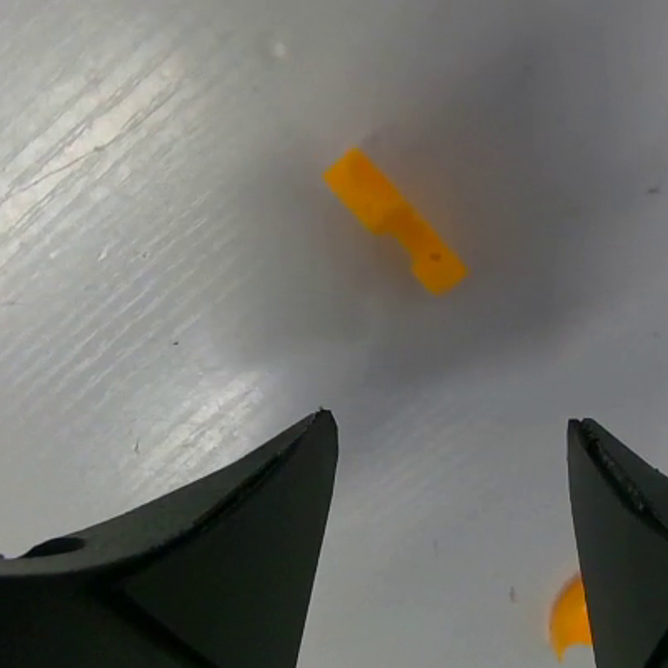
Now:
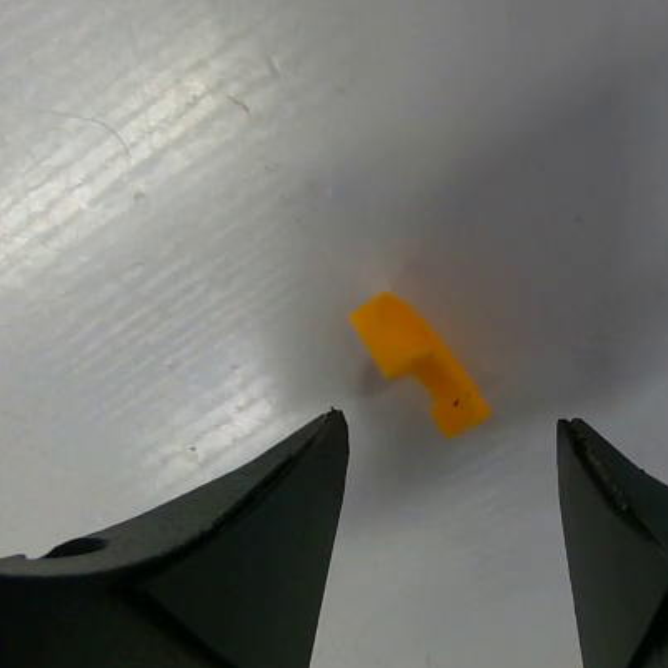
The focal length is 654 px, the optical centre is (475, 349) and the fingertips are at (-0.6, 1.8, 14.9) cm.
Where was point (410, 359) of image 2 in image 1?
[386, 215]
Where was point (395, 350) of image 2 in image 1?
[370, 202]
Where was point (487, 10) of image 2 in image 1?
out of view
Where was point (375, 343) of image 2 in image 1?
[352, 201]
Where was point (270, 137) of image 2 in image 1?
out of view
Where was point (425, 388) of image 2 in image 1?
[403, 244]
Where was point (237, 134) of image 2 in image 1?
out of view
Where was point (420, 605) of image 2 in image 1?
[420, 488]
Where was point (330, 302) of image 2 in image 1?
[298, 164]
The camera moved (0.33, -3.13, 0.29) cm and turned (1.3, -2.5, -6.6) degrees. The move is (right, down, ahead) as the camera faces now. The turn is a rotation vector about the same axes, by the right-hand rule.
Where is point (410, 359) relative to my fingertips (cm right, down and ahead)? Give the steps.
In image 1: (386, 215)
Lens distortion: small
Without the rotation = (386, 215) rotated by (-1.3, 2.5, 6.6) degrees = (430, 223)
Parallax in y = 223 − 359 = -136 px
Pixels from centre = 223 − 349 = -126 px
Depth = (focal length × move down − pixels from centre × move ahead) / parallax = (654 × (-3.13) − (-126) × 0.29) / (-136) = (-2047.02 − (-36.54)) / (-136) = -2010.48 / (-136) = 14.8 cm
Right of the camera = (x − centre x) × depth / focal length = (410 − 475) × 14.8 / 654 = -1.5 cm
Down from the camera = (y − centre y) × depth / focal length = (359 − 349) × 14.8 / 654 = 0.2 cm
Offset = (right, down, depth) − fingertips = (-1.5, 0.2, 14.8) − (-0.6, 1.8, 14.9) = (-0.9, -1.6, -0.1) cm
Is that point where the fingertips would close? maybe
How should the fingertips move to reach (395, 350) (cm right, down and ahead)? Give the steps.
In image 1: (370, 202)
Lens distortion: small
Without the rotation = (370, 202) rotated by (-1.3, 2.5, 6.6) degrees = (416, 209)
Parallax in y = 209 − 350 = -141 px
Pixels from centre = 209 − 349 = -140 px
Depth = (focal length × move down − pixels from centre × move ahead) / parallax = (654 × (-3.13) − (-140) × 0.29) / (-141) = (-2047.02 − (-40.6)) / (-141) = -2006.42 / (-141) = 14.2 cm
Right of the camera = (x − centre x) × depth / focal length = (395 − 475) × 14.2 / 654 = -1.7 cm
Down from the camera = (y − centre y) × depth / focal length = (350 − 349) × 14.2 / 654 = 0.0 cm
Offset = (right, down, depth) − fingertips = (-1.7, 0.0, 14.2) − (-0.6, 1.8, 14.9) = (-1.1, -1.8, -0.7) cm
Is that point where the fingertips would close? maybe
